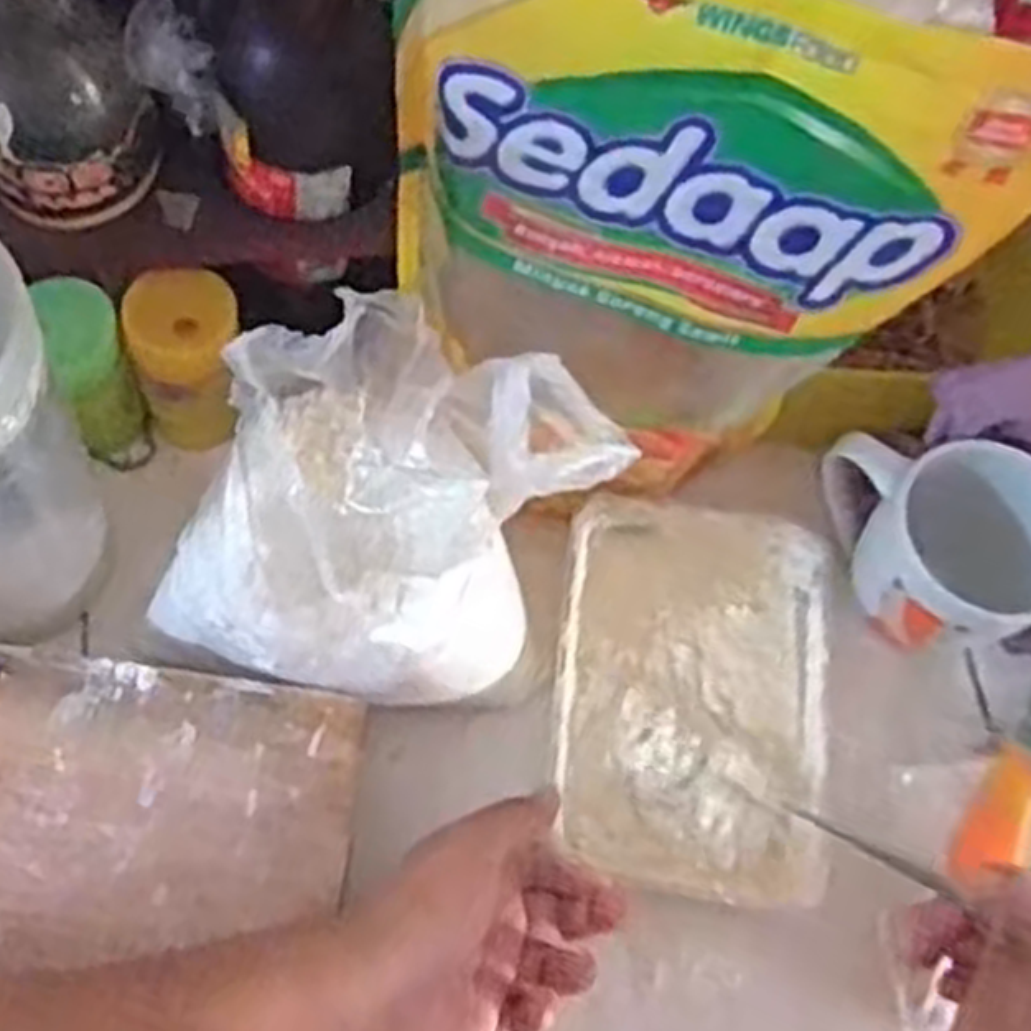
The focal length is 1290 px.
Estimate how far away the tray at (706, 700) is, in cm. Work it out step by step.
Opposite edges: (696, 506), (696, 900)
Physical size ≈ 17.2 cm
Size in pixels = 900 − 506 = 394 px
Depth = focal length × physical size ÷ size in pixels = 1290 × 17.2 ÷ 394 = 56.3 cm
